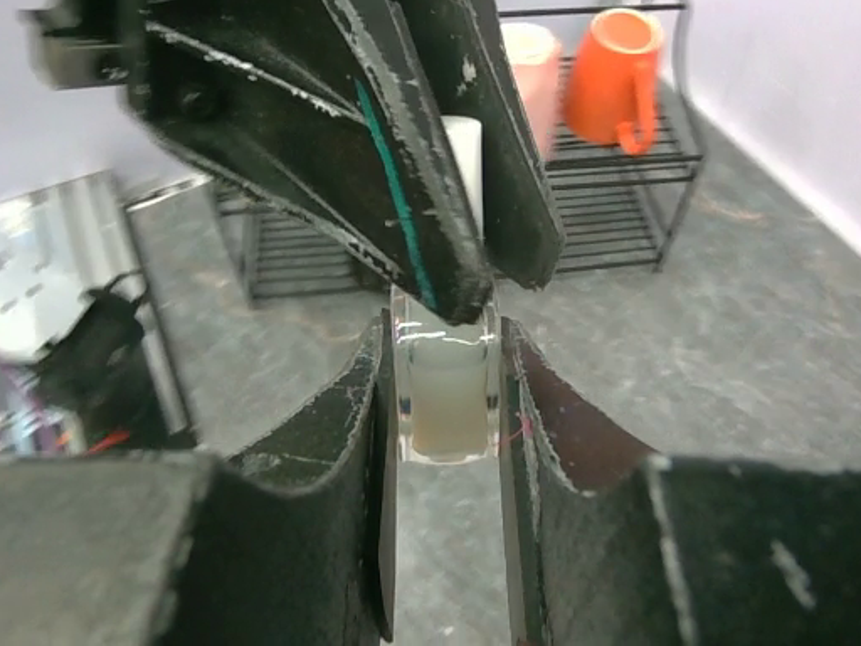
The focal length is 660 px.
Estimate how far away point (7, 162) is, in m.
0.70
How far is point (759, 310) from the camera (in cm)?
68.0
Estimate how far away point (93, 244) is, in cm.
70.4
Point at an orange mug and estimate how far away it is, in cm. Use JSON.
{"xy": [618, 74], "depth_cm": 56.1}
